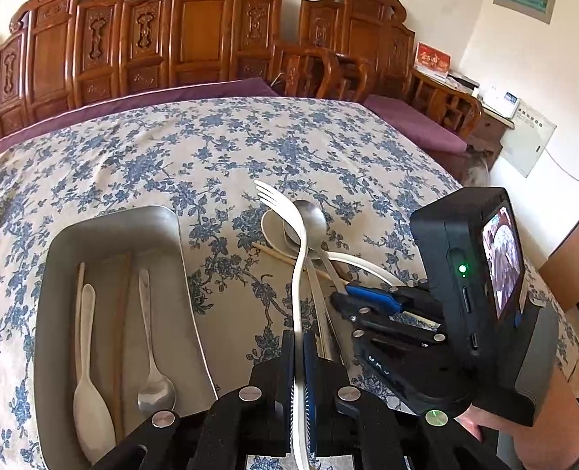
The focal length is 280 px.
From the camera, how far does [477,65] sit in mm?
1368

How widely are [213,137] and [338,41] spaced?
1.157m

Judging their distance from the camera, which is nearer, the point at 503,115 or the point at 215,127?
the point at 215,127

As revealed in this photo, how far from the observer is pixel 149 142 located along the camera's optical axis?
0.413 m

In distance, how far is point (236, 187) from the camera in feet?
1.135

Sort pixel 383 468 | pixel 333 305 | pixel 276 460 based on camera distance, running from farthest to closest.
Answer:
pixel 333 305, pixel 276 460, pixel 383 468

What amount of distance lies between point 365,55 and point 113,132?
52.12 inches

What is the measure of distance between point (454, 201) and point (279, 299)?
0.551 feet

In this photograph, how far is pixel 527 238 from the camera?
1.292m

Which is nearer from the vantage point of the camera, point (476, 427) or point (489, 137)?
point (476, 427)

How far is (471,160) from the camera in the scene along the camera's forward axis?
1434mm

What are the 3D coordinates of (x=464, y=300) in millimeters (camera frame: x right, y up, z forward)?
(75, -26, 100)

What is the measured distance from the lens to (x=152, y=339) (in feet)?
0.630

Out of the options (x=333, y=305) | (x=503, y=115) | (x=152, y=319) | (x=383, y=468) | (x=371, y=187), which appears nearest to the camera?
(x=383, y=468)

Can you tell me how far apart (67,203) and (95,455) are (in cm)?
30.8

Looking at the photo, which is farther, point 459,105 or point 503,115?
point 503,115

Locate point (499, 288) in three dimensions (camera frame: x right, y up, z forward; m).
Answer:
(0.090, -0.020, 0.094)

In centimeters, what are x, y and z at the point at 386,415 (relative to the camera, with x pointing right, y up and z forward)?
(2.7, -5.0, 6.3)

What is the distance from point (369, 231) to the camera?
324 mm

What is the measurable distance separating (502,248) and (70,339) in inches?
11.83

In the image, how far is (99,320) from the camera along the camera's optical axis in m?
0.191

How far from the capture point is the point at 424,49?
1.284 metres

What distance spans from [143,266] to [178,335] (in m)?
0.080
